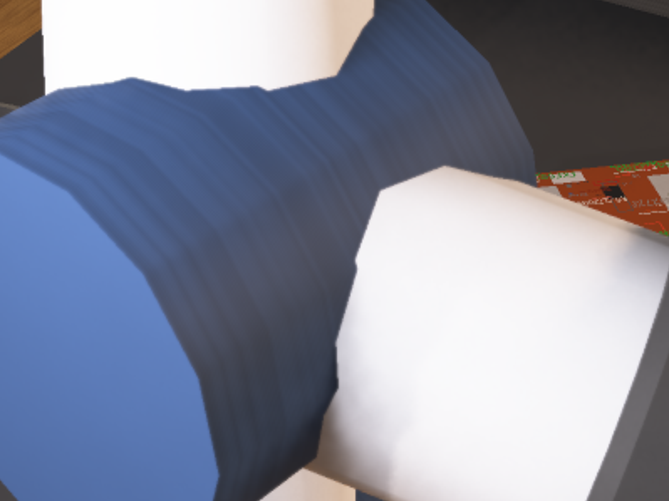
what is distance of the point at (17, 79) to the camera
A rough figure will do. It's 106 cm away.
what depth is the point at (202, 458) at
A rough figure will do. The camera is 28 cm from the point at (202, 458).
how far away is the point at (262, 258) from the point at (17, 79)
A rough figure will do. Straight line: 81 cm.
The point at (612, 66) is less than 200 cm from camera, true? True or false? True
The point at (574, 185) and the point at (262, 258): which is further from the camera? It's the point at (574, 185).
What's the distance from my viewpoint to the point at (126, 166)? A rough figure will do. It's 28 cm away.
